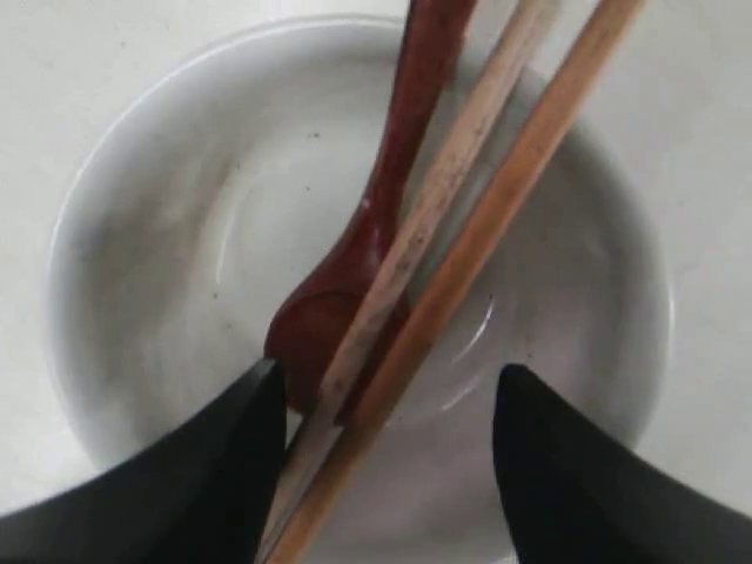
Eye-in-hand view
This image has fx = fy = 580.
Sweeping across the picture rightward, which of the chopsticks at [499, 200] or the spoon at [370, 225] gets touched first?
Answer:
The spoon.
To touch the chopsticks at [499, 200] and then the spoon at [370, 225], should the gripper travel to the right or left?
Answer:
Left.
